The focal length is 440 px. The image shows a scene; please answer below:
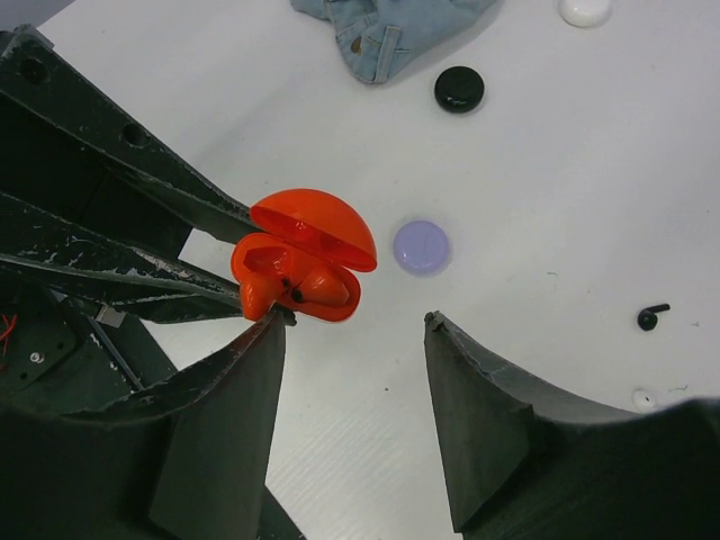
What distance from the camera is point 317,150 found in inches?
17.33

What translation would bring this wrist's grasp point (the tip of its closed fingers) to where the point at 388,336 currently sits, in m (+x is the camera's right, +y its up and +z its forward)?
(0.027, -0.041, 0.238)

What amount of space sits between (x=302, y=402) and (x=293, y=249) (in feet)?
0.851

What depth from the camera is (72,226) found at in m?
0.144

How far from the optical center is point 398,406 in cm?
37.2

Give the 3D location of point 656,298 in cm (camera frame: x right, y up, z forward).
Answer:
(26.0, -2.4, 38.1)

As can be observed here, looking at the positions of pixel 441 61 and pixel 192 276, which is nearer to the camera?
pixel 192 276

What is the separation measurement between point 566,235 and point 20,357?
509mm

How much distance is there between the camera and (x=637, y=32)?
45.1 cm

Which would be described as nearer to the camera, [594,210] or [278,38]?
[594,210]

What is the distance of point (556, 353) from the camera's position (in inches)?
14.75

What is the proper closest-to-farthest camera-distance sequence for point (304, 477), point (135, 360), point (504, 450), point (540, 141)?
1. point (504, 450)
2. point (304, 477)
3. point (135, 360)
4. point (540, 141)

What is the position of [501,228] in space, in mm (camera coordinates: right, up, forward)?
(131, 39, 406)

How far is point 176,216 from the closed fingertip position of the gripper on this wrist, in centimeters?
10.9

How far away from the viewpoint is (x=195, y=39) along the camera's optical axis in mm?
487

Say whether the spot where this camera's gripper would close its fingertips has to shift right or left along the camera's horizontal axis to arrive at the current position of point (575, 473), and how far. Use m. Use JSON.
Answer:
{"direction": "right", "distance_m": 0.028}

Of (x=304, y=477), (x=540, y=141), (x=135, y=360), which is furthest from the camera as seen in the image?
(x=540, y=141)

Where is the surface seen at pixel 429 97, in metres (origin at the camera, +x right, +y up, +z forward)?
(0.071, 0.178, 0.448)

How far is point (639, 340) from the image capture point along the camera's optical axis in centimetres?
37.3

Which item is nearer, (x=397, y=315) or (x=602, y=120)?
(x=397, y=315)

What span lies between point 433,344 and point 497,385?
0.046 meters

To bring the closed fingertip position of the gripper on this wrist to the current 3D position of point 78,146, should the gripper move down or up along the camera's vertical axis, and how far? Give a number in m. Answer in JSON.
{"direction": "up", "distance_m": 0.061}

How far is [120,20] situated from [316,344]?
44.0 cm

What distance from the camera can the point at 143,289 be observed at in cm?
17.3

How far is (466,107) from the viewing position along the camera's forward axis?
0.431 meters

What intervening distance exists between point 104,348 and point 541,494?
43.1 cm

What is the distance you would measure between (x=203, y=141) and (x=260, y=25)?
153mm
